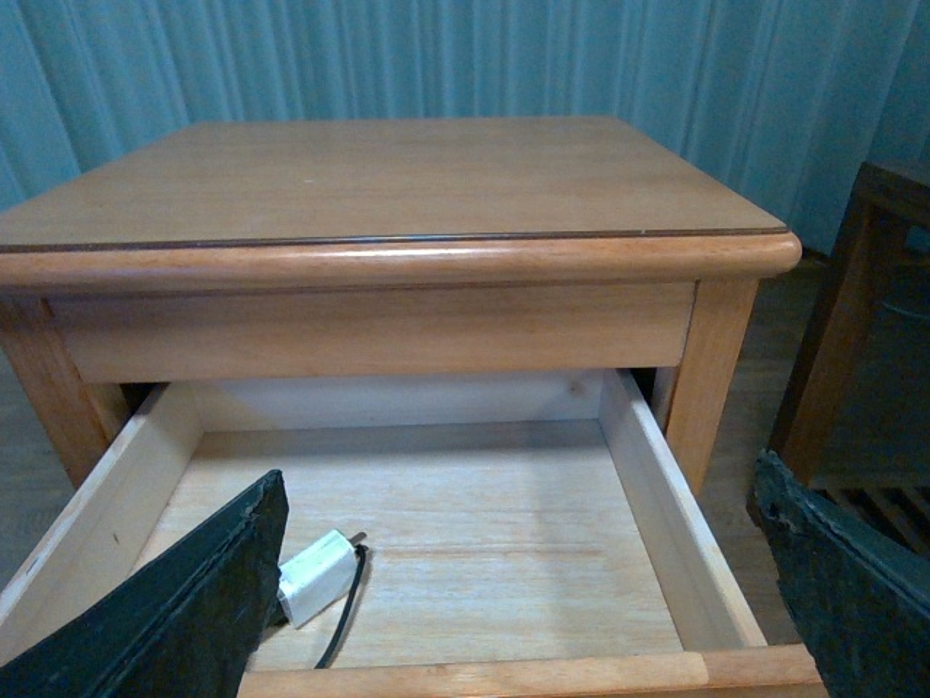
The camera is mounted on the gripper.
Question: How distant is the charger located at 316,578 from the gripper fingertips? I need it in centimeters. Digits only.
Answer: 25.3

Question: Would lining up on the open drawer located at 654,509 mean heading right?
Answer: Yes

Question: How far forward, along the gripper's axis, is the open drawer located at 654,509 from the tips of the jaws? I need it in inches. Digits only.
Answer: 7.1

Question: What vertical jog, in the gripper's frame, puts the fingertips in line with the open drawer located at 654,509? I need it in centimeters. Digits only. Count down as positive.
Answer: 18.4

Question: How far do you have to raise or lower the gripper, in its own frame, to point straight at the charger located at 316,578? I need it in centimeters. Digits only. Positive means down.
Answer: 19.3

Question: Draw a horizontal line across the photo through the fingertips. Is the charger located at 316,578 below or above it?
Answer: Below

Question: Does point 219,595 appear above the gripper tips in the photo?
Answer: No

